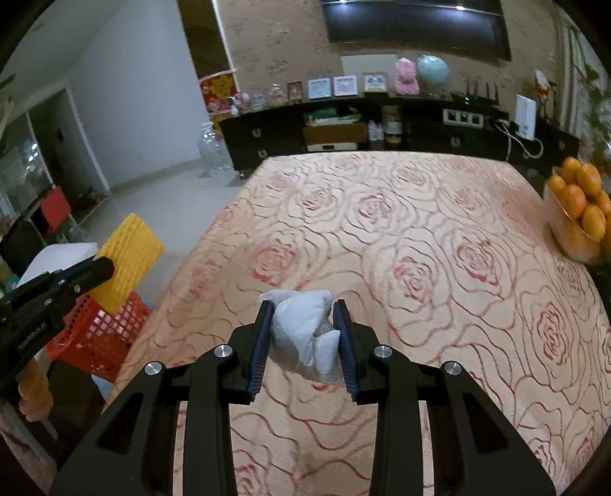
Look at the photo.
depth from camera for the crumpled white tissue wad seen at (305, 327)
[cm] 9.5 centimeters.
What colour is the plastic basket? The plastic basket is red.
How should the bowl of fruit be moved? Keep the bowl level and move it slowly so the piled orange fruit doesn't roll out.
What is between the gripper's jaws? A crumpled white wad
